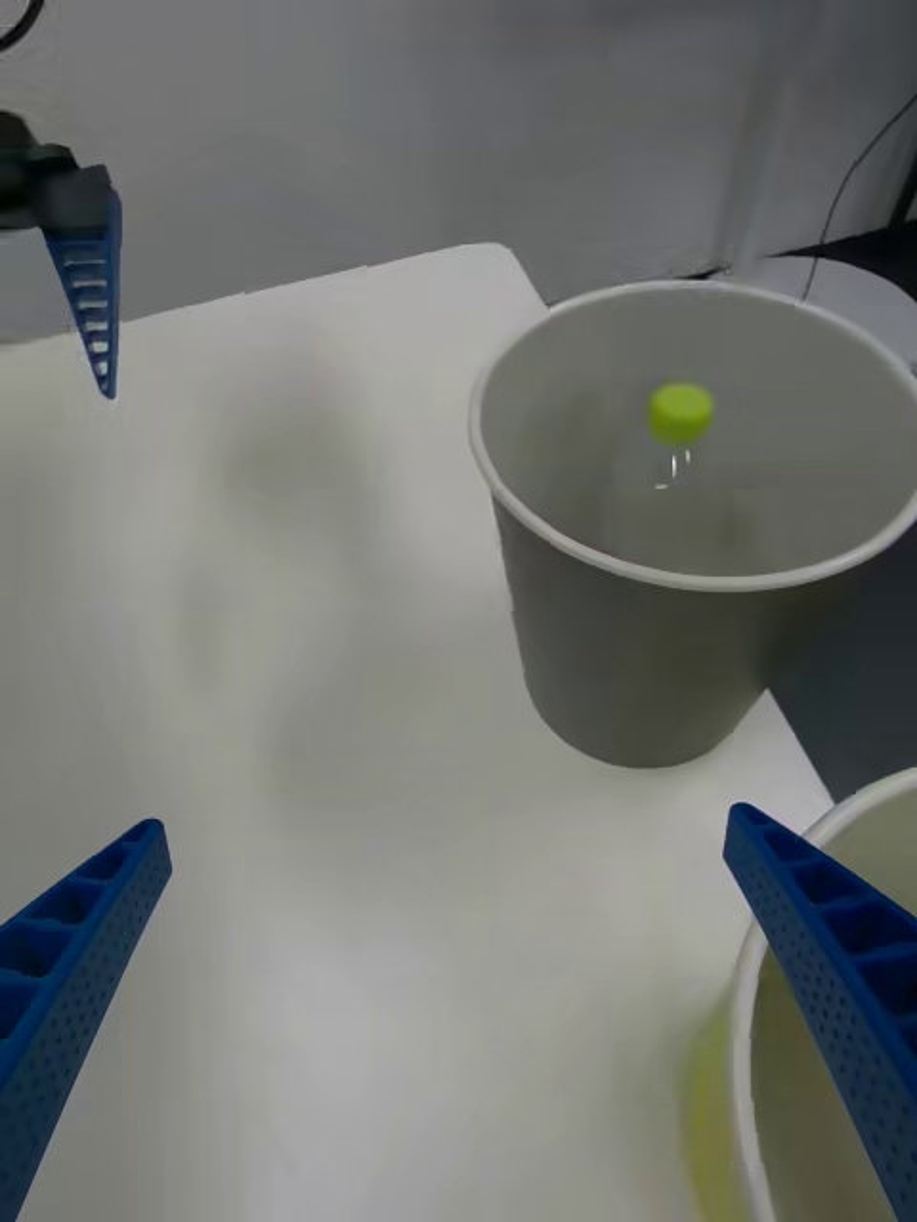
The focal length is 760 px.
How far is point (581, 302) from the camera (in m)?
0.396
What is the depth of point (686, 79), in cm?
163.0
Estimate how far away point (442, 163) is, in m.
1.618
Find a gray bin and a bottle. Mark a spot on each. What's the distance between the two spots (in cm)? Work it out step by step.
Gray bin: at (822, 443), depth ≈ 40.7 cm
Bottle: at (660, 499), depth ≈ 51.2 cm
Gap in the image plane ≈ 6.2 cm
Depth gap = 51.2 - 40.7 = 10.5 cm
Distance = √(gap in the image plane² + depth gap²) = √(6.2² + 10.5²) = 12.2 cm
